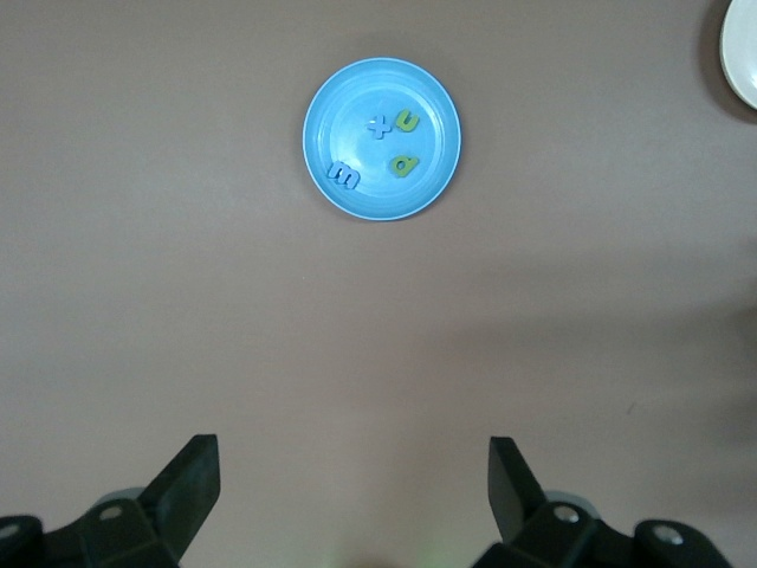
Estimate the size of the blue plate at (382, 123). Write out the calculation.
Real size ≈ 19.8 cm
Edge pixels: (382, 58), (382, 219)
Size in the image = 219 − 58 = 161 px
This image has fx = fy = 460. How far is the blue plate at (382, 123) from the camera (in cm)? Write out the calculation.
Depth = focal length × real size / size in the image = 460 × 19.8 / 161 = 56.6 cm
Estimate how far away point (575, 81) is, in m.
0.583
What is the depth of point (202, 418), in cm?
66.4
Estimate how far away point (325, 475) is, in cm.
67.3
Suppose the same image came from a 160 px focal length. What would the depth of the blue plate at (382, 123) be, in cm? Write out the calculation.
Depth = focal length × real size / size in the image = 160 × 19.8 / 161 = 19.7 cm
